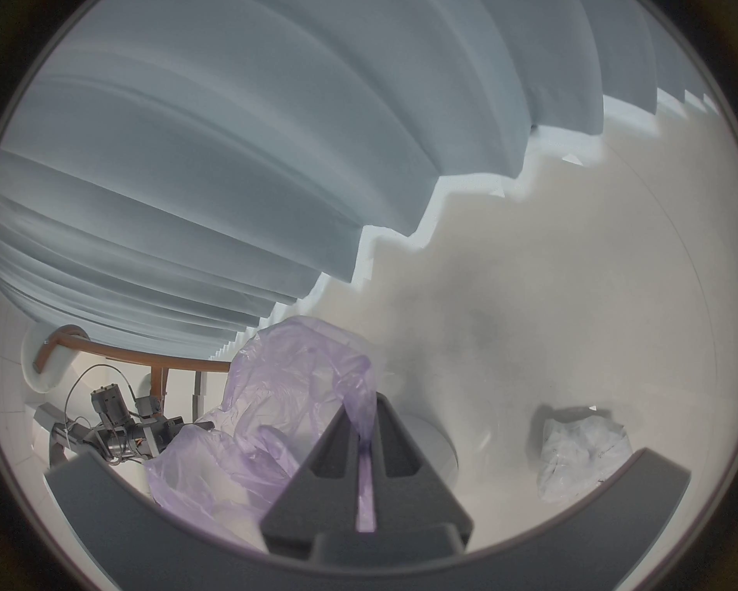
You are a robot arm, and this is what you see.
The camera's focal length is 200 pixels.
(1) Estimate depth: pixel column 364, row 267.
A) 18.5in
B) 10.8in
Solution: A
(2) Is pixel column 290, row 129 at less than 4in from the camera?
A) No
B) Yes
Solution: A
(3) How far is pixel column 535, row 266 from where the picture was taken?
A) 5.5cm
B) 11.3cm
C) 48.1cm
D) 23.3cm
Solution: D
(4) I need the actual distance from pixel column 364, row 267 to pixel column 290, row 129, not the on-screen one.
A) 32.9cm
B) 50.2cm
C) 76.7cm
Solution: A
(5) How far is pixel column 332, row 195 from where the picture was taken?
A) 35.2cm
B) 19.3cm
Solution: A
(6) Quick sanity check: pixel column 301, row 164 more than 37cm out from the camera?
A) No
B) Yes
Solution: A
